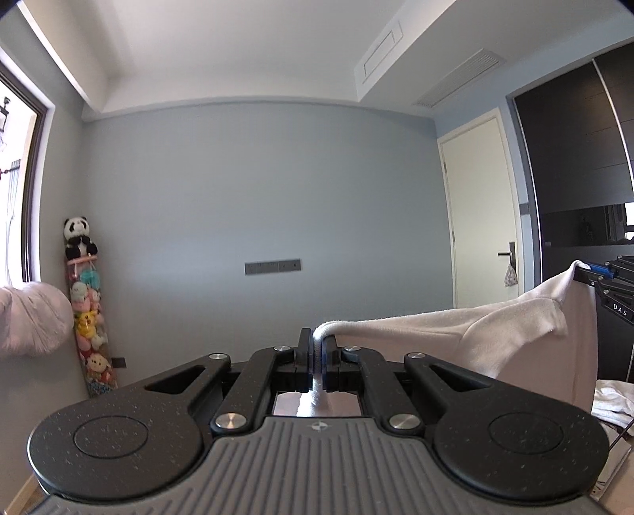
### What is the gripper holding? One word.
Cloth

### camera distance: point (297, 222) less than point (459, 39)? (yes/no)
no

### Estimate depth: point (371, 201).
roughly 2.37 m

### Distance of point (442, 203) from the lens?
roughly 2.56 m

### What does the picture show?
A black gripper holds a pale cloth in a room with light blue-grey walls, a white door and a column of plush toys.

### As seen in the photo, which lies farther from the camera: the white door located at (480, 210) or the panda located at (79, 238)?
the white door

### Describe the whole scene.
A black gripper in the foreground pinches a pale cloth, which stretches to another black device on the right. Behind it is a room with light blue-grey walls, a white door and a dark panelled surface on the right. On the left are a window, a pale pink bundle of fabric and a tall holder of plush toys with a panda on top.

